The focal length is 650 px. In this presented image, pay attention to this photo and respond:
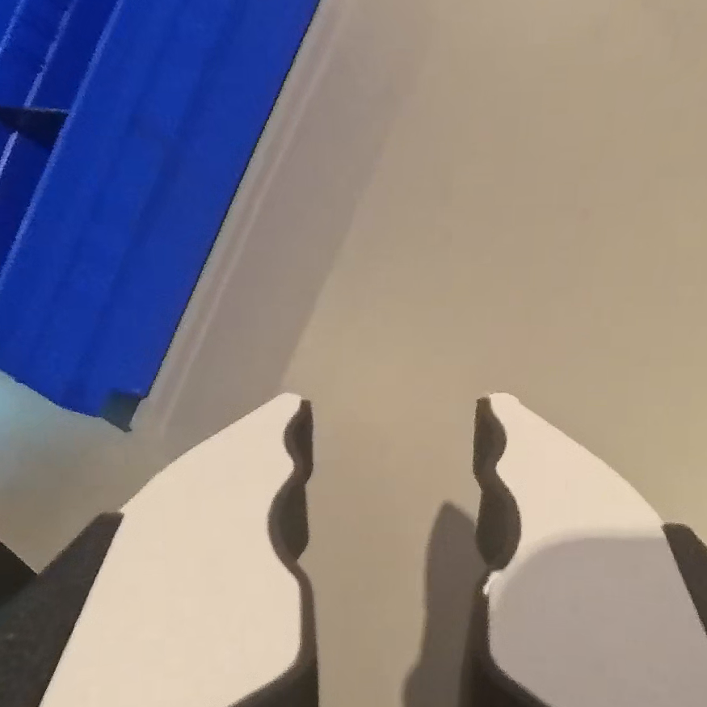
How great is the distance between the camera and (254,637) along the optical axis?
2.81 inches

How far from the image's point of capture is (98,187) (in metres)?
0.35

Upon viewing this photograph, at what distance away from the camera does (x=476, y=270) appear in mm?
286

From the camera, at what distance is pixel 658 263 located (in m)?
0.24

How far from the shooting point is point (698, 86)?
25.5 cm

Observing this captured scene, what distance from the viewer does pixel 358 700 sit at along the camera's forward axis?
245mm

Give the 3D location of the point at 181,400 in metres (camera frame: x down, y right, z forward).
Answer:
(0.031, -0.096, 0.378)

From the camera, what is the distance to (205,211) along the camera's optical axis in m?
0.40

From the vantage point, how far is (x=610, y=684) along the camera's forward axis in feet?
0.21

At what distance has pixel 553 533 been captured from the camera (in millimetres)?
86
